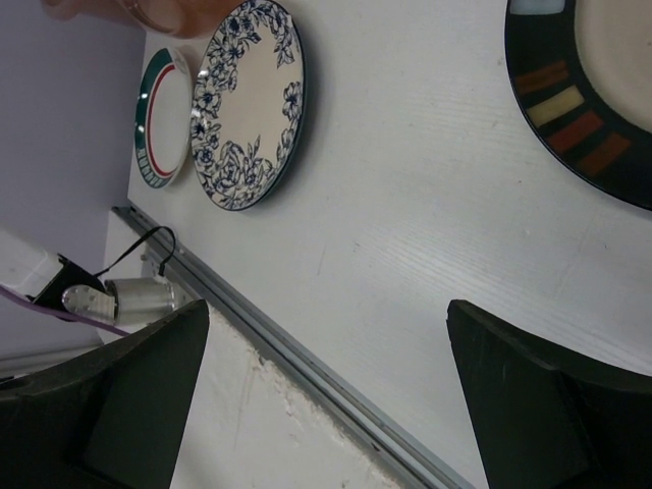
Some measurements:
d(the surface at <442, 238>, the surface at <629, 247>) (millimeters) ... 107
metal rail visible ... True
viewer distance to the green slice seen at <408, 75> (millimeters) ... Can't see any green slice
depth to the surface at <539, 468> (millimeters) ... 85
